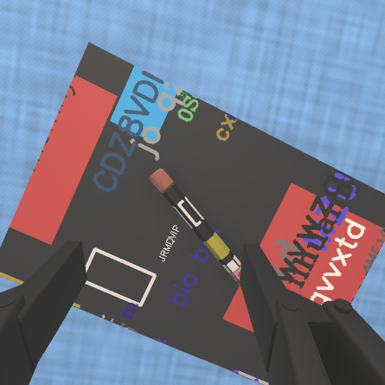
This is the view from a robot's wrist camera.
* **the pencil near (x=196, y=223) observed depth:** 13 cm.
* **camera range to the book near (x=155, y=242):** 14 cm.
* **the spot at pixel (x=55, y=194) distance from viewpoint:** 14 cm.
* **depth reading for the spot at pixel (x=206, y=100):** 15 cm.
